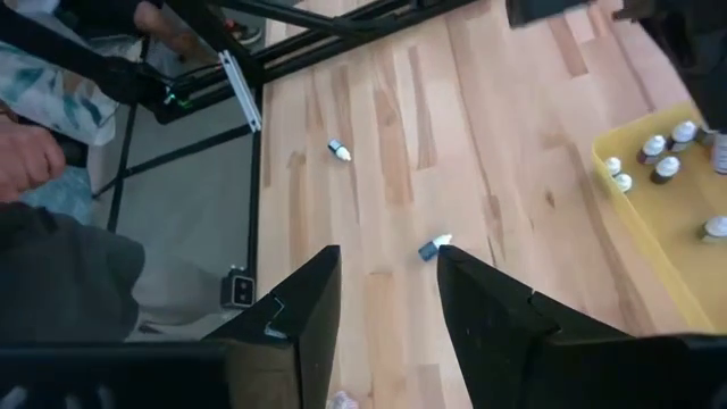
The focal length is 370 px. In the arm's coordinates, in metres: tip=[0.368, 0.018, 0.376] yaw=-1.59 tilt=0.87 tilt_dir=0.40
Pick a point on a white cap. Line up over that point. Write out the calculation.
White cap: pixel (667, 166)
Going straight down, the gripper lands at: (515, 339)
Offset right in the picture ≈ 0.182 m
Offset up in the picture ≈ 0.166 m
Picture right, in the arm's axes = (cos(yaw), sin(yaw)) = (cos(-1.59), sin(-1.59)) = (-0.019, -1.000)
Picture up, in the arm's axes = (-sin(yaw), cos(yaw)) = (1.000, -0.019)
Move = offset right × picture right + offset up × picture up = 0.182 × (-0.019, -1.000) + 0.166 × (1.000, -0.019) = (0.163, -0.185) m
Target = tip + move = (0.368, 0.018) + (0.163, -0.185) = (0.531, -0.167) m
Length of the move = √(0.163² + (-0.185)²) = 0.247 m
Already lined up (within 0.02 m)? 0.247 ≥ 0.02, so no
